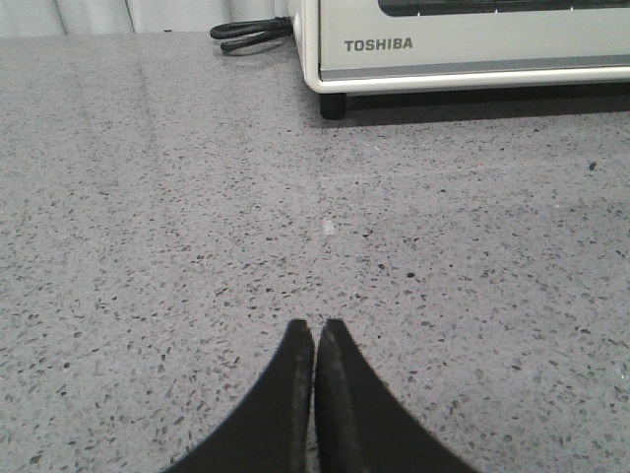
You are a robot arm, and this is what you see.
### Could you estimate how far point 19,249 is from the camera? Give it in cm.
22.7

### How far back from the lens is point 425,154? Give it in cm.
27.7

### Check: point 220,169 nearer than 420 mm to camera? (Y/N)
Y

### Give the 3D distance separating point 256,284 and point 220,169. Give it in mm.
102

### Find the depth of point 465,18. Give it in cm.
27.4

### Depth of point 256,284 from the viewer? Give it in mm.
199

